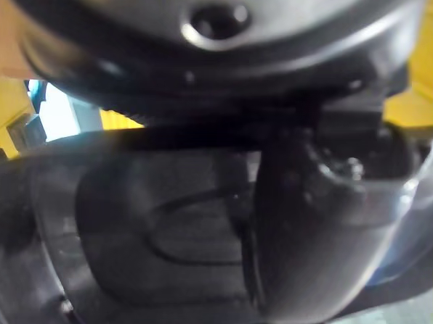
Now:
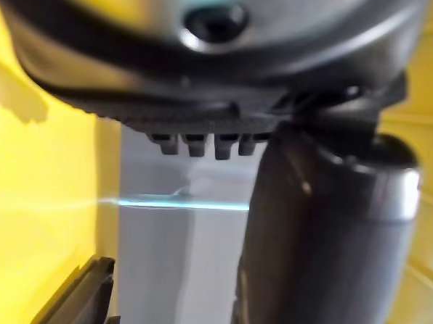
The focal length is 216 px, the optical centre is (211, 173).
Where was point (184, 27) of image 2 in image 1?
moved
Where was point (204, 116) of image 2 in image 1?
on the gripper
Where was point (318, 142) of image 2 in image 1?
on the gripper
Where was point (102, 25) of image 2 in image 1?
on the gripper
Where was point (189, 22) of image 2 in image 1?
moved
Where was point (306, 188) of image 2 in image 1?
on the gripper
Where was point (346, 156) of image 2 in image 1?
on the gripper
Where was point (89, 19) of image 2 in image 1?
on the gripper
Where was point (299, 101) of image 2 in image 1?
on the gripper
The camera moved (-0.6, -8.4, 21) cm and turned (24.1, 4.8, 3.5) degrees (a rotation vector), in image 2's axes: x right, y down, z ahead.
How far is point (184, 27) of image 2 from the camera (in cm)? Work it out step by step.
In image 1: it moved, so can't triangulate
Depth ~ 4.2 cm
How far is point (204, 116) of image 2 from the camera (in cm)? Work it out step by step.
In image 1: it moves with the camera, so can't triangulate
Depth ~ 6.3 cm
